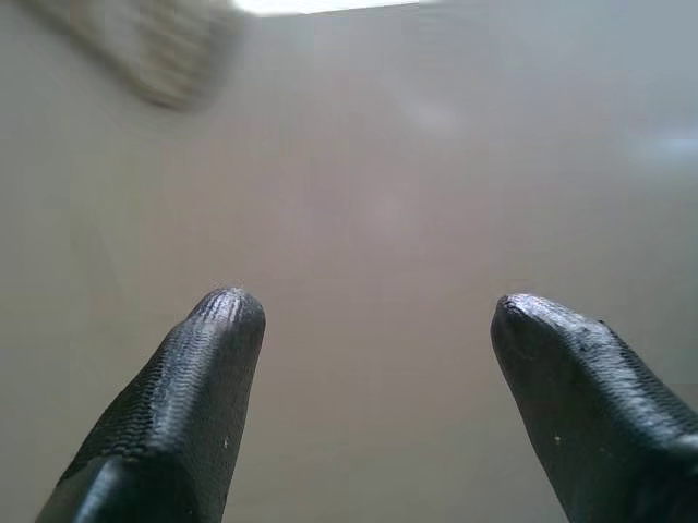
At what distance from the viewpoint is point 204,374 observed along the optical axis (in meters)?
0.07

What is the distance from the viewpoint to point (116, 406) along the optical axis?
0.06m

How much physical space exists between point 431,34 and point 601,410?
14.62 inches

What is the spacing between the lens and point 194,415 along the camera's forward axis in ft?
0.20

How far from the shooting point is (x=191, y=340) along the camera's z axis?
74 mm

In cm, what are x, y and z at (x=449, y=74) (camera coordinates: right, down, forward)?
(8.5, -16.2, 38.5)

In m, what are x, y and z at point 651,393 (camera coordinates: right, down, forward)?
(0.042, 0.019, 0.062)

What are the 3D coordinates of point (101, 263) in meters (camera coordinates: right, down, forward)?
(-0.218, 0.002, 0.385)

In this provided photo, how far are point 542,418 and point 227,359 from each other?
58 millimetres

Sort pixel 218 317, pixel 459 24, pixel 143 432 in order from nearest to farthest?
1. pixel 143 432
2. pixel 218 317
3. pixel 459 24

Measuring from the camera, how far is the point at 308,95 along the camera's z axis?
366mm

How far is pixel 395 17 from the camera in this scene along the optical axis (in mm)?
358

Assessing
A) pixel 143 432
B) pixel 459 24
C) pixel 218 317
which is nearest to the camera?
pixel 143 432

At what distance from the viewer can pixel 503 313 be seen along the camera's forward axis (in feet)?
0.32

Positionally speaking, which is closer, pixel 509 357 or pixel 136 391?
pixel 136 391

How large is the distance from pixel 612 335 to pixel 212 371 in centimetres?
6.6

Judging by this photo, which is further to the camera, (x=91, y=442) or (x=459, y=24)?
(x=459, y=24)

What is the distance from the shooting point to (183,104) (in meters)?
0.34

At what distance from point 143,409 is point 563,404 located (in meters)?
0.07

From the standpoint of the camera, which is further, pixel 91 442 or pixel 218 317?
pixel 218 317

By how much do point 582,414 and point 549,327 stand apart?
0.71 inches

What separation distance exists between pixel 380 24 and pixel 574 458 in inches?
14.31

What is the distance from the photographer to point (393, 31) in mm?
362
